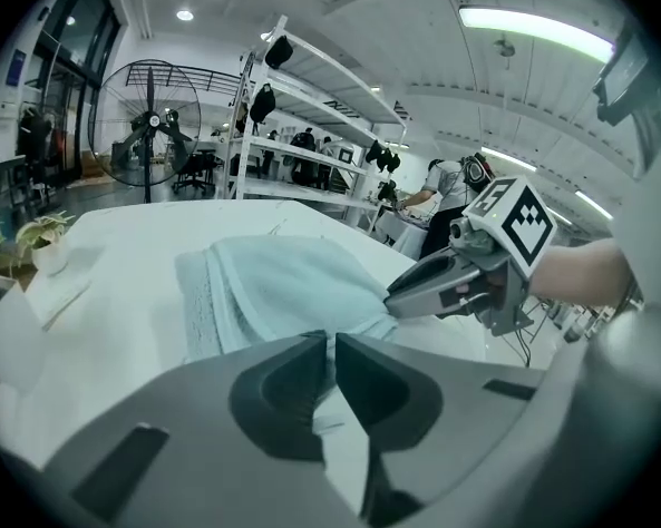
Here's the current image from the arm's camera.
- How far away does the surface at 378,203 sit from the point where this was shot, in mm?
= 2382
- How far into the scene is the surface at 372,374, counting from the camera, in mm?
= 70
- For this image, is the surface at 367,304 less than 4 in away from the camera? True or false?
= false
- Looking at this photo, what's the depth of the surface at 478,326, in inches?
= 8.9
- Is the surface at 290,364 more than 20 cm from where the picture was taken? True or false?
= false
